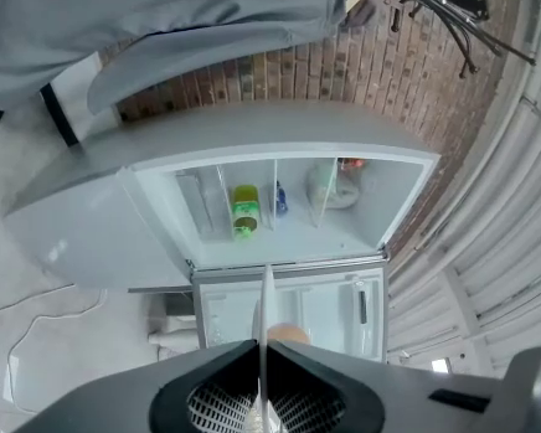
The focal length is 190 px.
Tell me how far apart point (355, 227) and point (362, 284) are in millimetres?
277

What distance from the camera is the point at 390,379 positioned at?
0.044 m

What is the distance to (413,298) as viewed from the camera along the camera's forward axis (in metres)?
1.845

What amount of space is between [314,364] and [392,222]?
0.719 metres

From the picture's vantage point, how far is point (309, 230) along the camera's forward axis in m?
0.821

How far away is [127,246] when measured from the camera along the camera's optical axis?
0.469m

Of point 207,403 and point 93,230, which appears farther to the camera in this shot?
point 93,230

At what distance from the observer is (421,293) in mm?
1744

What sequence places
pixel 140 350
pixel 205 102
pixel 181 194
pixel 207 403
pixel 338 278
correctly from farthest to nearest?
pixel 140 350 > pixel 205 102 > pixel 338 278 > pixel 181 194 > pixel 207 403

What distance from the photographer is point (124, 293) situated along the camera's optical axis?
0.970 meters

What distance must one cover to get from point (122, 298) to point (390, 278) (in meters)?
2.652

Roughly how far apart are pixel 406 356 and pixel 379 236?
2.563m

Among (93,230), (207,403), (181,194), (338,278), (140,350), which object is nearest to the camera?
(207,403)

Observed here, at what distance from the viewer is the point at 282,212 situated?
859mm

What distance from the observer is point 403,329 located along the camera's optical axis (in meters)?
1.957

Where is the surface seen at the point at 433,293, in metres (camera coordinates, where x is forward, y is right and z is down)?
(1.582, 1.816, 0.766)

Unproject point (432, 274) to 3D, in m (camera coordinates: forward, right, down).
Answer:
(1.400, 1.534, 0.484)

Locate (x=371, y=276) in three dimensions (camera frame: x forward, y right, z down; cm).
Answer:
(67.5, 40.8, 22.7)

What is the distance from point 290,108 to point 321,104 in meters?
0.178

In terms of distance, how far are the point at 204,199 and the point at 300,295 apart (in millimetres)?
491

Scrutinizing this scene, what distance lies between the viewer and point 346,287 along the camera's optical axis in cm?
66.2

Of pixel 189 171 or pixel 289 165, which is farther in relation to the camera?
pixel 289 165

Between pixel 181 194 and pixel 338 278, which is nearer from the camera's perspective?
pixel 181 194
